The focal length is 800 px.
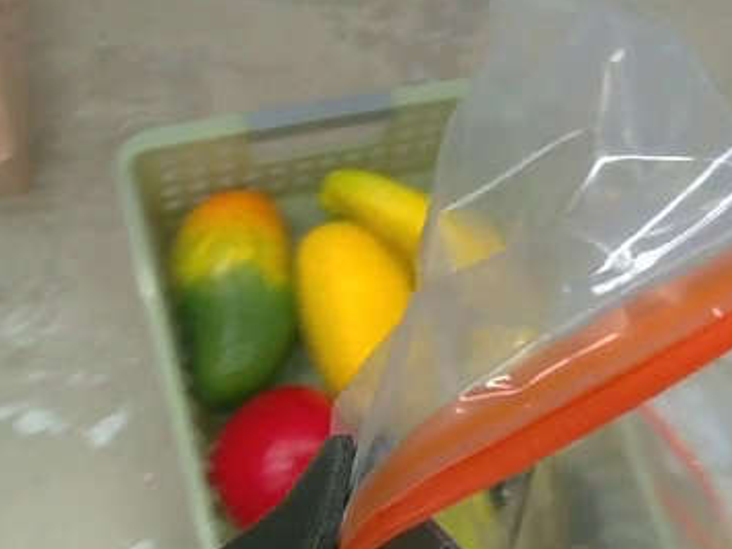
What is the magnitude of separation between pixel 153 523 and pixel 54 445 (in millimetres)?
66

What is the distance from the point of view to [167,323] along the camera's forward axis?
1.247 feet

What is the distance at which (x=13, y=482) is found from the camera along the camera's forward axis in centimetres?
41.3

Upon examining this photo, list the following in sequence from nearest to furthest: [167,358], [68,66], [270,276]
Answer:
[167,358] < [270,276] < [68,66]

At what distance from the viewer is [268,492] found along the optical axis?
36.3 cm

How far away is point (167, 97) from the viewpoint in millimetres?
502

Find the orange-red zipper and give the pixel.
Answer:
(659, 350)

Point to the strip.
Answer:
[556, 399]

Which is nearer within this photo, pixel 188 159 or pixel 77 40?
pixel 188 159

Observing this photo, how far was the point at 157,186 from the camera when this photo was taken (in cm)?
42.0

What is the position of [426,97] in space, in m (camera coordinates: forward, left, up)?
(0.433, -0.033, 0.094)

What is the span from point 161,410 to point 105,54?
0.741 ft

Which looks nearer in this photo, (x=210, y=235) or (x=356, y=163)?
(x=210, y=235)

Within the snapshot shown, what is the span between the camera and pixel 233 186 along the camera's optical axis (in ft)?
1.464

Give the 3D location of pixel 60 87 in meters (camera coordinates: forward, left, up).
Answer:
(0.494, 0.184, 0.112)

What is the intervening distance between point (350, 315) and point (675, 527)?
0.205m

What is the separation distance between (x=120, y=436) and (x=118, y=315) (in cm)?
6.8

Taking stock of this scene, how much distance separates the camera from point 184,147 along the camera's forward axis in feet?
1.328

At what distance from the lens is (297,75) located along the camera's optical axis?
52.2 centimetres
